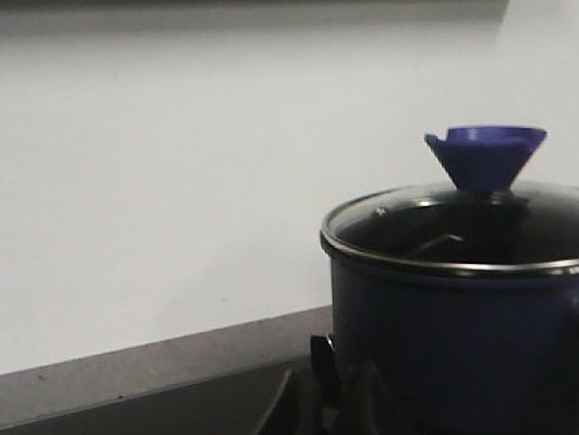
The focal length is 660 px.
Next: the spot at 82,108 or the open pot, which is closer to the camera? I'd need a view that shows the open pot, and this one doesn't.
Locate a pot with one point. 467,334
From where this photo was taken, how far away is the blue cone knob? About 12.4 inches from the camera.
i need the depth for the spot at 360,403 Looks like 3.8 inches.
